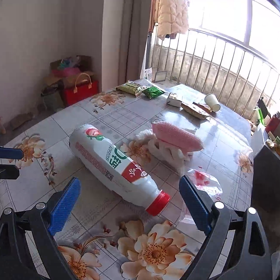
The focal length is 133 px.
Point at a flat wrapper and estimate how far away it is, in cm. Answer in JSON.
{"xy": [195, 109], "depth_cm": 41.3}
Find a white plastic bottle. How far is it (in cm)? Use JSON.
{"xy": [109, 159], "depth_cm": 19.3}
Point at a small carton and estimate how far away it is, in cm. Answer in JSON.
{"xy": [174, 100], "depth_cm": 42.8}
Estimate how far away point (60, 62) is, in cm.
106.8
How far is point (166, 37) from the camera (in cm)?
135.9
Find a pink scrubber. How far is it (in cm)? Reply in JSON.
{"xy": [175, 135], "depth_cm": 22.8}
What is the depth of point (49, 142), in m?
0.283
